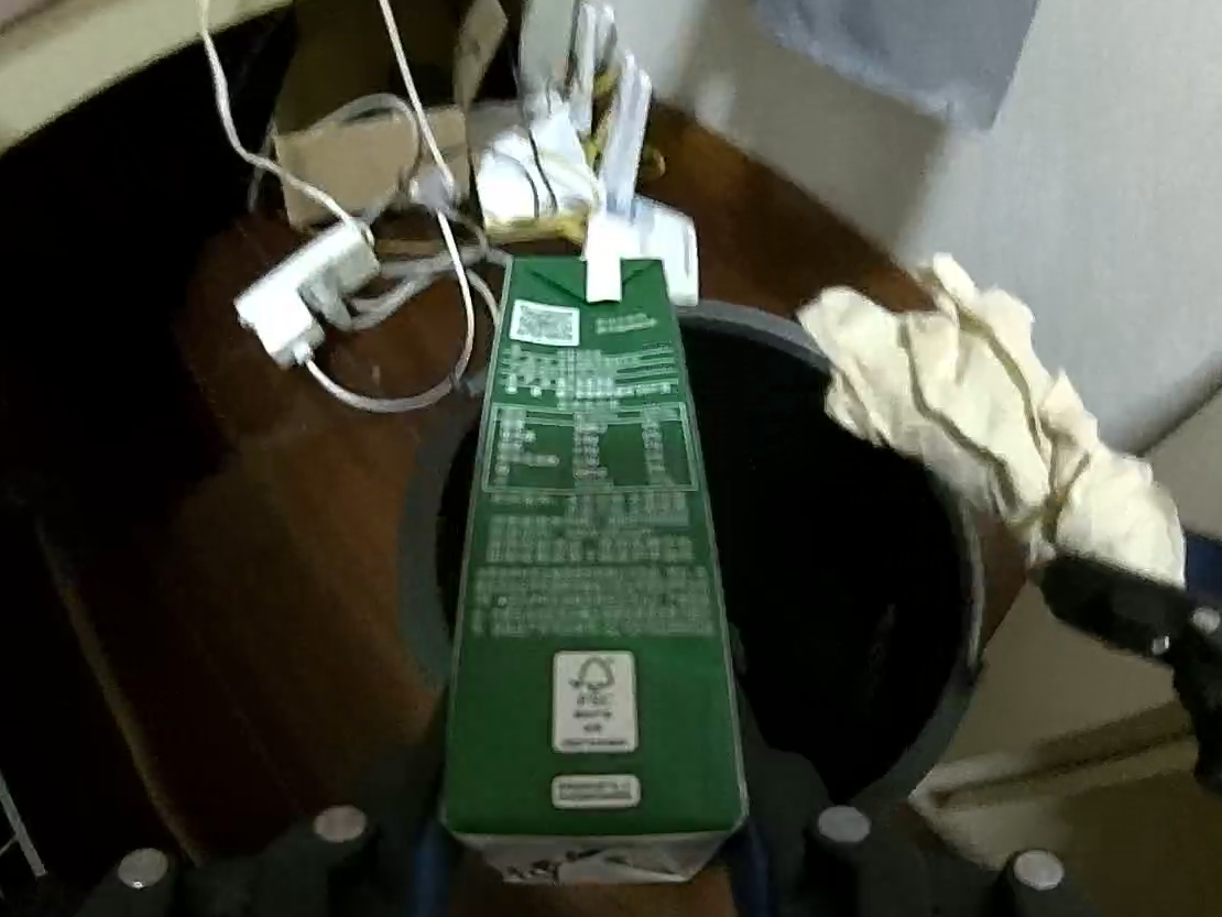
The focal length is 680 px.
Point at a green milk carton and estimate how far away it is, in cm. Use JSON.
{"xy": [592, 698], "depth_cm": 8.4}
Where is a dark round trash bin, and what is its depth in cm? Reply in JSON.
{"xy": [849, 558], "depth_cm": 36.4}
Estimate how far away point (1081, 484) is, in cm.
12.8
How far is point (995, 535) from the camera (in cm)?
56.4
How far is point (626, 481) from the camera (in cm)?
10.9
